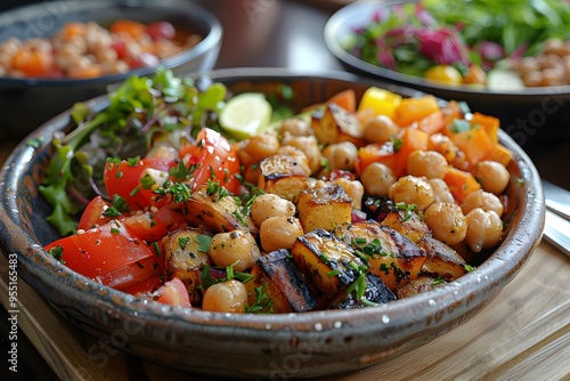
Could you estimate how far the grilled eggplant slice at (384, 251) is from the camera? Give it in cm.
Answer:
The estimated depth of the grilled eggplant slice at (384, 251) from the camera is 26.6 cm.
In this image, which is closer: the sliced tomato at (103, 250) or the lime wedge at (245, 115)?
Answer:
Between the lime wedge at (245, 115) and the sliced tomato at (103, 250), the nearer to the camera turns out to be the sliced tomato.
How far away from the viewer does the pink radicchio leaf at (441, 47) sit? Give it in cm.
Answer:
The pink radicchio leaf at (441, 47) appears at a camera distance of 45.9 cm.
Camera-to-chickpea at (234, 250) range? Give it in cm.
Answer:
The camera sees the chickpea at (234, 250) at a depth of 26.4 cm.
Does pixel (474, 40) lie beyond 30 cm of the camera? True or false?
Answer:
True.
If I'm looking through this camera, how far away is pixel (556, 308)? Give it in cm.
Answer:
From the look of it, pixel (556, 308) is 29.1 cm from the camera.
